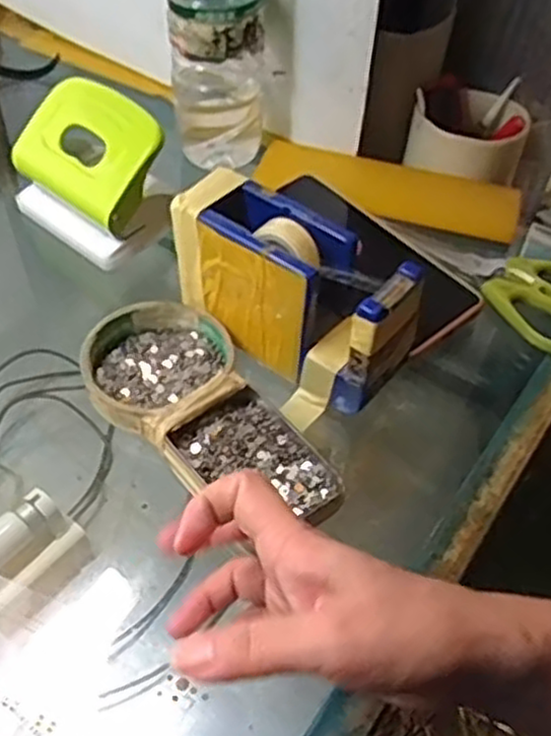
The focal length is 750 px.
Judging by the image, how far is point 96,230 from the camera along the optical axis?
0.50 meters

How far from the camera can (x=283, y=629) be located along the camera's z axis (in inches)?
9.63

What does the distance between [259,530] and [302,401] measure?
0.511 feet

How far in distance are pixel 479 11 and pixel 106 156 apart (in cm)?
30.3

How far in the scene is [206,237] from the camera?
40.7 centimetres

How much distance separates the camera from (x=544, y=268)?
0.51m

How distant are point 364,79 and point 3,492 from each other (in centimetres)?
40.4

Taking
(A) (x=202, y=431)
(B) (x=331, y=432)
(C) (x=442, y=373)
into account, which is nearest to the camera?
(A) (x=202, y=431)

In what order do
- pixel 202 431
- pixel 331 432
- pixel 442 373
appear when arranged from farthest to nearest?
pixel 442 373 → pixel 331 432 → pixel 202 431

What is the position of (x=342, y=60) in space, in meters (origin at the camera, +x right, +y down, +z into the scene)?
(0.044, -0.203, 0.541)

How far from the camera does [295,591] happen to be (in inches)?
10.42

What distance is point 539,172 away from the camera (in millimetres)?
594

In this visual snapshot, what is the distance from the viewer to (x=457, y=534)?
38.0 centimetres

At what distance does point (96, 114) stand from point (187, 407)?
217 millimetres

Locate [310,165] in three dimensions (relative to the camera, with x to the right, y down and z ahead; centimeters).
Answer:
(2.5, -14.5, 58.3)

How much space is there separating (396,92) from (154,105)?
20.9 cm

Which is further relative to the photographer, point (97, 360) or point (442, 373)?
point (442, 373)

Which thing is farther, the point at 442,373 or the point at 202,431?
the point at 442,373

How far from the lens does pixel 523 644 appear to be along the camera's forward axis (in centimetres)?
25.8

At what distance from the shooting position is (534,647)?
0.26 metres

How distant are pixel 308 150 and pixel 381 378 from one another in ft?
0.81

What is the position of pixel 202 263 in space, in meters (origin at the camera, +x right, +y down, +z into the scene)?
(-0.041, -0.054, 0.421)
